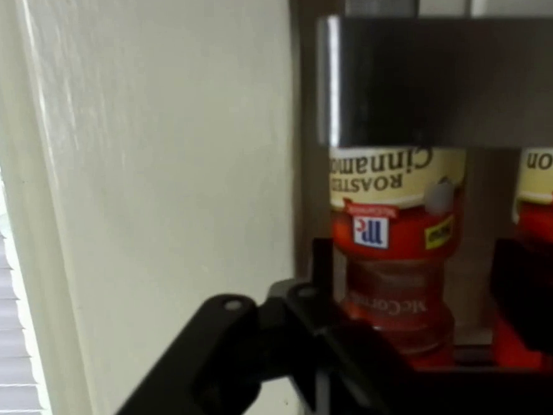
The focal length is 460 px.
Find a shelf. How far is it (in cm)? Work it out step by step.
Pixel: (512, 80)
Endpoints: (520, 147), (521, 19)
Apparent span = √((521 − 520)² + (147 − 19)²) = 128 px
Real span ≈ 2.4 cm
Depth = focal length × real span / apparent span = 460 × 2.4 / 128 = 8.6 cm
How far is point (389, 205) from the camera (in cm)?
13.6
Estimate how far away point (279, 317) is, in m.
0.12
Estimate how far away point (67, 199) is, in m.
0.16
